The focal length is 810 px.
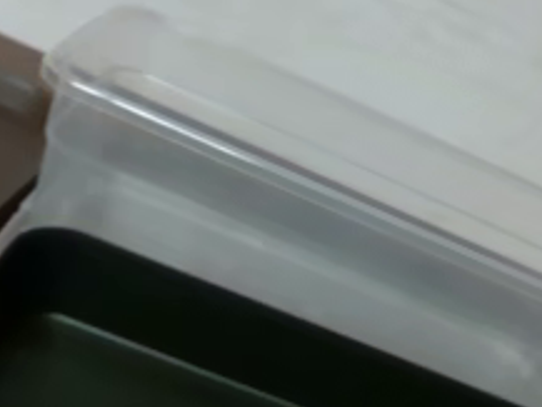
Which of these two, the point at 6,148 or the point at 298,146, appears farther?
the point at 6,148

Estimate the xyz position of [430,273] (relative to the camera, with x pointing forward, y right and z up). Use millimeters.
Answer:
(368, 74, -32)

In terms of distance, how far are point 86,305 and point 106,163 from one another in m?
0.07

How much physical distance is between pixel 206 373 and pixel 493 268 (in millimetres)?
142

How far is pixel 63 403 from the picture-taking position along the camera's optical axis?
0.33 m

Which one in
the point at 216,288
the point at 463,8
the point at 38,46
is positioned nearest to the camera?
the point at 216,288

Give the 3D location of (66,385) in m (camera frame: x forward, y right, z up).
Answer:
(0.334, -0.083, -0.075)

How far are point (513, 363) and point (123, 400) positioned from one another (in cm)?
19.6

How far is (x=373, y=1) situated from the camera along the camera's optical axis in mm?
569

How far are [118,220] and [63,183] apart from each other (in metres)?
0.03

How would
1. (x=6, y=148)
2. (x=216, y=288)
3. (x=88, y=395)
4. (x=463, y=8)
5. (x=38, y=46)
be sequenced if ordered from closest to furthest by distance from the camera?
(x=88, y=395), (x=216, y=288), (x=6, y=148), (x=463, y=8), (x=38, y=46)

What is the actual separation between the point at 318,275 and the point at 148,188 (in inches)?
3.34

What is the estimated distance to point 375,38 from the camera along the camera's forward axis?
1.897 ft

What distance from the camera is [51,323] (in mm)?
364

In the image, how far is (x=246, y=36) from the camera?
0.59 meters

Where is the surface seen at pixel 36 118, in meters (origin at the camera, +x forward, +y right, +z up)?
(0.515, -0.142, 0.051)

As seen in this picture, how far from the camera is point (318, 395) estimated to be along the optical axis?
1.225 feet

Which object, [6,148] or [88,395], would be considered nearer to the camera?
[88,395]

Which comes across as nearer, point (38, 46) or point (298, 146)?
point (298, 146)

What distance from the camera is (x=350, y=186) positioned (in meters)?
0.35

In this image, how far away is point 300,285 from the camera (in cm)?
37.3

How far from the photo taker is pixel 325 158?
0.37m

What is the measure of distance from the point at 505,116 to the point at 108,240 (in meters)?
0.33
